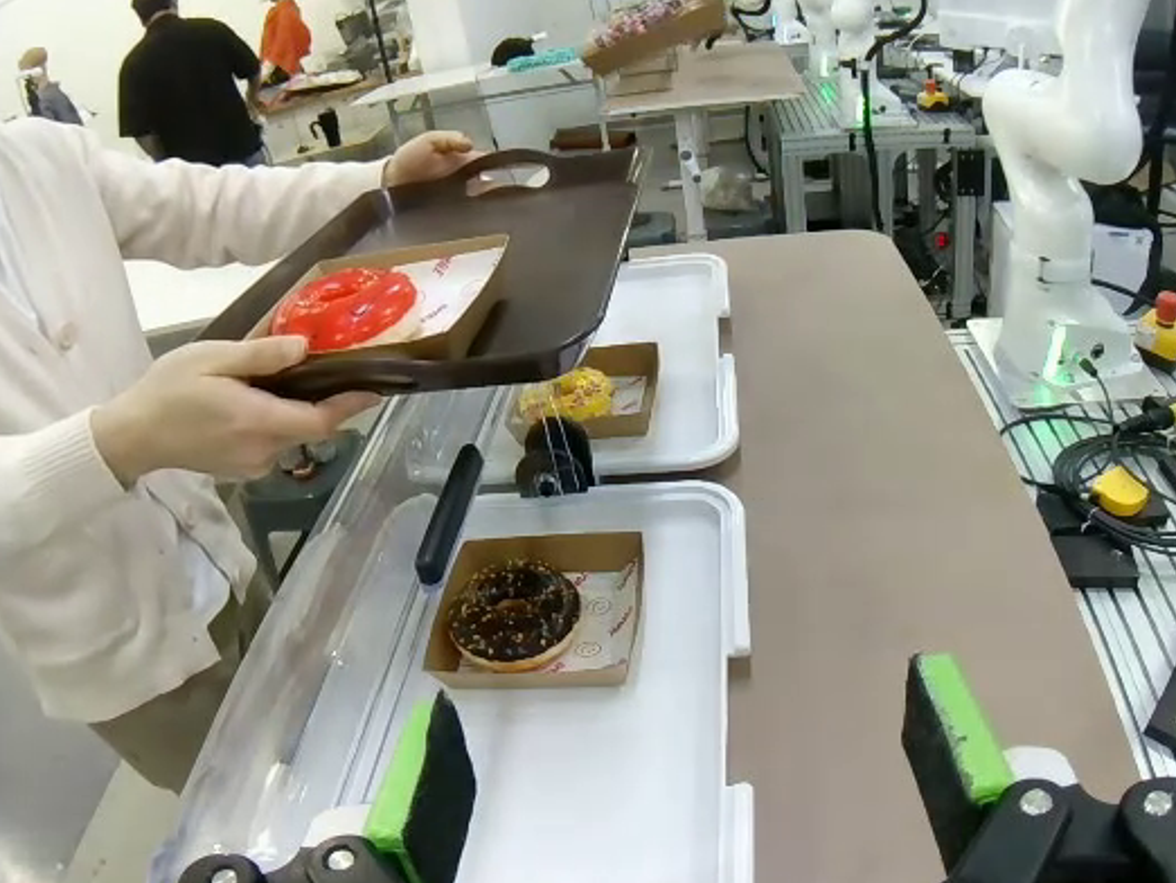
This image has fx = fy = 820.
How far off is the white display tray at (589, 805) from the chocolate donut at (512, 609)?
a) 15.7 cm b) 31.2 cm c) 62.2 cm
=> a) 15.7 cm
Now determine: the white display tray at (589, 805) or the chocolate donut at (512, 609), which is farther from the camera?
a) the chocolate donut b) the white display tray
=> a) the chocolate donut
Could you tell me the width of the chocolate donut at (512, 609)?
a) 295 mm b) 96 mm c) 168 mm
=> b) 96 mm
